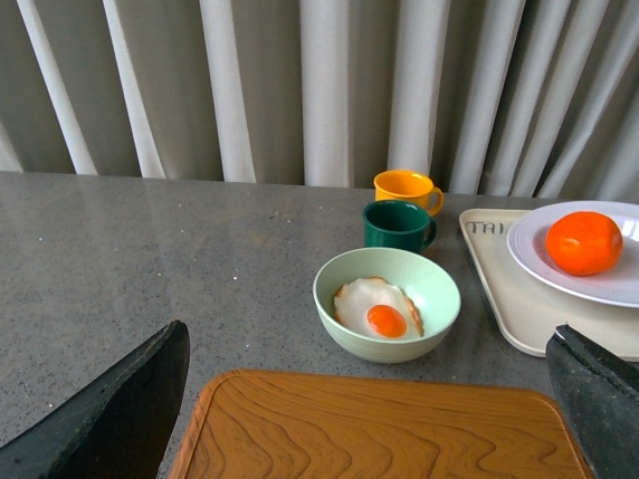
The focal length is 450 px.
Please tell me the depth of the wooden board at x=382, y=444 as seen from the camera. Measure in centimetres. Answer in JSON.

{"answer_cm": 31.4}

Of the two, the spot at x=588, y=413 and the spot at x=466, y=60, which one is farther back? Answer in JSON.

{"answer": "spot at x=466, y=60"}

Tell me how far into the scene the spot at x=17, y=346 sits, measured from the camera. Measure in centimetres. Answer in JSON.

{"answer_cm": 40.9}

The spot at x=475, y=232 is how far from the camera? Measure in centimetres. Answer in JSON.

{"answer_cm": 58.9}

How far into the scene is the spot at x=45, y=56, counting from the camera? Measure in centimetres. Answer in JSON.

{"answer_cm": 60.6}

